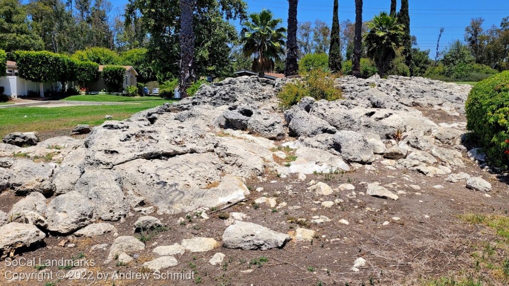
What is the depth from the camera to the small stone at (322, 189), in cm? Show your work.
Opposite edges: (310, 186), (332, 193)
Real size across the view ≈ 35.2 cm
Size in the image = √((332 - 310)² + (193 - 186)²) = 23 px
Focal length ≈ 370 px
Distance from the camera = focal length × real size / size in the image = 370 × 35.2 / 23 = 566.3 cm
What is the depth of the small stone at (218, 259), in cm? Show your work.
Opposite edges: (222, 253), (212, 265)
Real size across the view ≈ 15.6 cm
Size in the image = √((222 - 212)² + (265 - 253)²) = 16 px
Distance from the camera = focal length × real size / size in the image = 370 × 15.6 / 16 = 360.8 cm
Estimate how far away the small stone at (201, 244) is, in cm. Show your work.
Opposite edges: (180, 244), (218, 244)
Real size across the view ≈ 40.2 cm
Size in the image = 218 - 180 = 38 px
Distance from the camera = focal length × real size / size in the image = 370 × 40.2 / 38 = 391.4 cm
